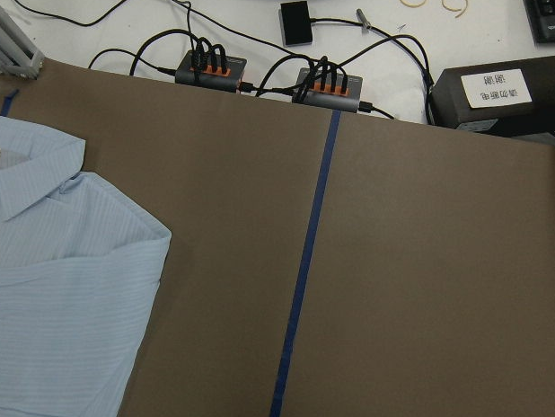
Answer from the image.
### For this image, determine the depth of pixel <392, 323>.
42.3 cm

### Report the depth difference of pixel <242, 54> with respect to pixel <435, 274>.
21.0 cm

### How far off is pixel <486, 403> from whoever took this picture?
39.9 cm

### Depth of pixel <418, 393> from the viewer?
40.4 cm

